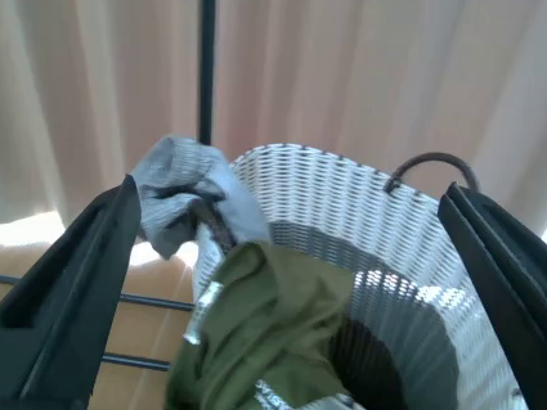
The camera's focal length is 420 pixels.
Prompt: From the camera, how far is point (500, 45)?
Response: It's 32.1 inches away.

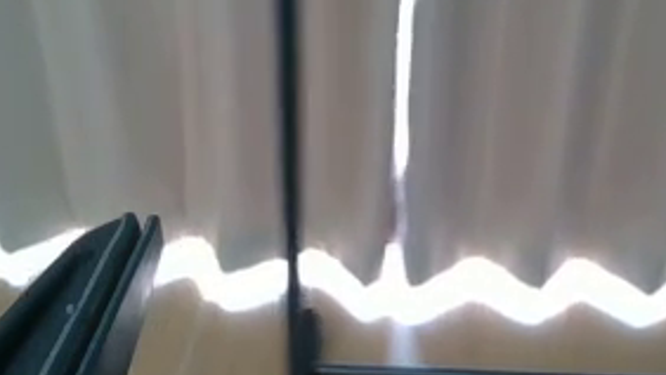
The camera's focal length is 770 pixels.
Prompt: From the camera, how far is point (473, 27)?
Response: It's 38.0 inches away.

